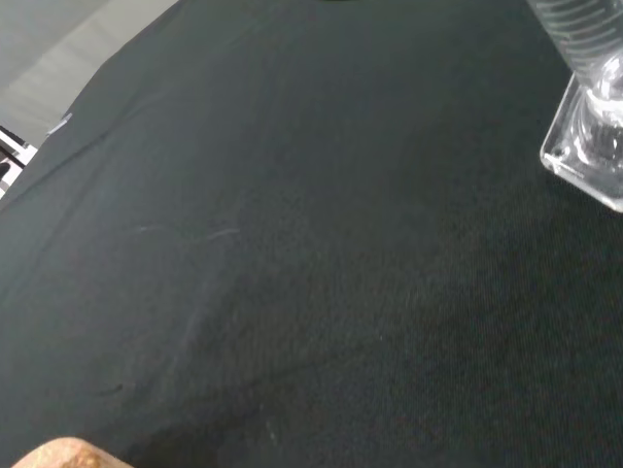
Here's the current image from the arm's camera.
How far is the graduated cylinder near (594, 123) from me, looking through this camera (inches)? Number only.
6.5
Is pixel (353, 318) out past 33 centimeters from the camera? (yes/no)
No
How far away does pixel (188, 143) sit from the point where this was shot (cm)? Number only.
40.8
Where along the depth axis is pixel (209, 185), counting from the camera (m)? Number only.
0.339
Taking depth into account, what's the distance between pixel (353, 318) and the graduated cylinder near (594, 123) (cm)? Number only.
8.6
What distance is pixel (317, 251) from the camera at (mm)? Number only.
229
